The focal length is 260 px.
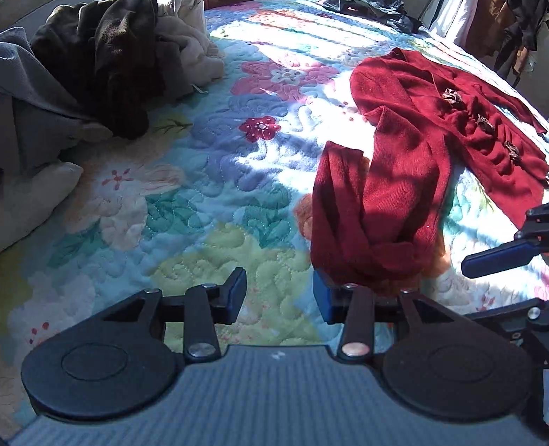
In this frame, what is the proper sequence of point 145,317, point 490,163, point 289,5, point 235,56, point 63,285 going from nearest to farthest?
point 145,317 → point 63,285 → point 490,163 → point 235,56 → point 289,5

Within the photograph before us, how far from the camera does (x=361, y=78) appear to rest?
1.181ft

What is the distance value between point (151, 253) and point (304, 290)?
0.144 metres

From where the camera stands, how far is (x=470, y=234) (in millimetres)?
264

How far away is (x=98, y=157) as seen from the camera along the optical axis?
27.1 cm

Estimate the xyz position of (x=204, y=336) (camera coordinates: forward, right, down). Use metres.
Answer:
(0.067, -0.020, 0.032)

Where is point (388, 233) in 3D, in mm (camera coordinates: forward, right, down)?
(241, 111, 11)

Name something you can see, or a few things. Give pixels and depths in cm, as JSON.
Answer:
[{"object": "red cardigan", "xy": [432, 136], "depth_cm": 30.6}, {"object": "quilt", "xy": [211, 207], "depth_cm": 25.7}]

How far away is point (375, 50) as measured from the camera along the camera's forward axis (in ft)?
1.547

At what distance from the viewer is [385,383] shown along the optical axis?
0.164ft

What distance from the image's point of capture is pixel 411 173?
275 millimetres

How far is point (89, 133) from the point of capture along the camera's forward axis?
26.2 centimetres

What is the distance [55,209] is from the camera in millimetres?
232

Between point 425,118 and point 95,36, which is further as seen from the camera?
point 425,118

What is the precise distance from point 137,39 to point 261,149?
0.694 ft

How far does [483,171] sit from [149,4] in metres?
0.538

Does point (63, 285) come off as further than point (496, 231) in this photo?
No

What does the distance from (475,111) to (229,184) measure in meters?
0.473
